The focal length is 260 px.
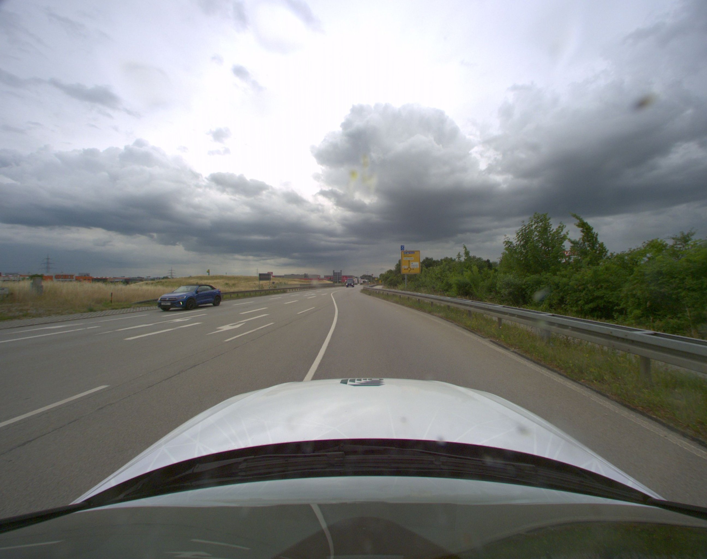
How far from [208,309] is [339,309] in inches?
340

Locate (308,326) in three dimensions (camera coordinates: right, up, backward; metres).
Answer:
(-1.74, -1.65, -9.12)

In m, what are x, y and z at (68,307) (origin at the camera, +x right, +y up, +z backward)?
(-17.89, -1.82, -16.30)

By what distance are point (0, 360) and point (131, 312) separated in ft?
37.1

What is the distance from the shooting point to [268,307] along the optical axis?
1632 cm

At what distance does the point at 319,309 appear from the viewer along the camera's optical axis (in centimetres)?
1426

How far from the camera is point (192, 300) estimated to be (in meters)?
16.4

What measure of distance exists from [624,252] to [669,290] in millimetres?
3012

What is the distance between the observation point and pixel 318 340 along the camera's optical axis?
22.5ft

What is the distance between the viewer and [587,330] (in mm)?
4434

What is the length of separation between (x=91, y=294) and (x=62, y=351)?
1866 cm

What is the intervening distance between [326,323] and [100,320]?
11.2m

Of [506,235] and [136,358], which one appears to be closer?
[136,358]

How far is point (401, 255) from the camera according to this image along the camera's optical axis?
3238 centimetres

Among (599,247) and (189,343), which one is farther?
(599,247)

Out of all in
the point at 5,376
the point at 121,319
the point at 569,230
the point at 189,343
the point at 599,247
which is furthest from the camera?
the point at 569,230

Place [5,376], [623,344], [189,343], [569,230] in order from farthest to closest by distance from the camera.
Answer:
[569,230] > [189,343] > [5,376] > [623,344]

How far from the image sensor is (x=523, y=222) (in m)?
13.3

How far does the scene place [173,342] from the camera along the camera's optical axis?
691 cm

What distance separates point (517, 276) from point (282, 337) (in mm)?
13349

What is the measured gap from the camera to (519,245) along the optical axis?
1328 cm

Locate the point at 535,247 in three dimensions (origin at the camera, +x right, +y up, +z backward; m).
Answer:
(8.22, 1.42, -12.31)
